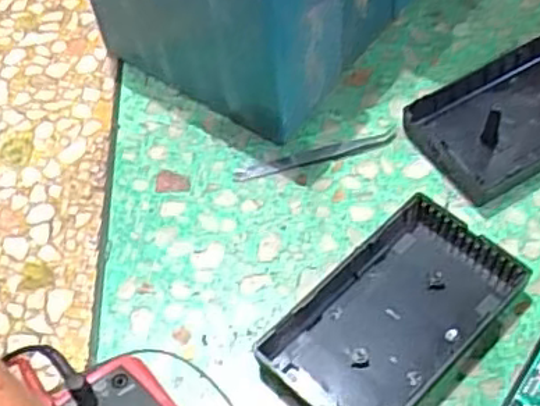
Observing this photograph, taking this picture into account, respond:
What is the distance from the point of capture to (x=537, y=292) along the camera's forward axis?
483mm

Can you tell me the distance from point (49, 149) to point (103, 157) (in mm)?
43

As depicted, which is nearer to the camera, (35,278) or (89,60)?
(35,278)

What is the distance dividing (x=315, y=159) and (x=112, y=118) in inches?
6.12

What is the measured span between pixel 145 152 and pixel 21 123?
3.96 inches

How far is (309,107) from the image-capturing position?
56.7cm

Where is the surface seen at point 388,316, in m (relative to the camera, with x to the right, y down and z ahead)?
(0.072, 0.069, 0.479)

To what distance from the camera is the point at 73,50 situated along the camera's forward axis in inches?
25.04

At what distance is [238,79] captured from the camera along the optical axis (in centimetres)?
56.0

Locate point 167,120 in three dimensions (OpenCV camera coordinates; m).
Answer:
(-0.075, -0.061, 0.585)

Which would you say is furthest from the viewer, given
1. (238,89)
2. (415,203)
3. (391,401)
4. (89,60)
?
(89,60)

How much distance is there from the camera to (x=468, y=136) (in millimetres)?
565

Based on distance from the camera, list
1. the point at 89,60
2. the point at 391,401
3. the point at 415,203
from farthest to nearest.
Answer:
the point at 89,60, the point at 415,203, the point at 391,401

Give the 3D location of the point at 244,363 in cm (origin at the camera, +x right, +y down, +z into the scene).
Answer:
(-1.5, 9.5, 46.8)

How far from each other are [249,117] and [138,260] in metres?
0.134

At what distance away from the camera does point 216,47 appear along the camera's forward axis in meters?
0.552

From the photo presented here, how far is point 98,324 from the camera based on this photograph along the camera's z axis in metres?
0.490

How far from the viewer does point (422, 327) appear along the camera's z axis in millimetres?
474

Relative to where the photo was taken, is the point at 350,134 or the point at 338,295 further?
the point at 350,134

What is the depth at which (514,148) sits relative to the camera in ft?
1.848

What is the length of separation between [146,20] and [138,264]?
18.0 centimetres

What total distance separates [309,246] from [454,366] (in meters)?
0.122

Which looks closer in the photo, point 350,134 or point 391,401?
point 391,401
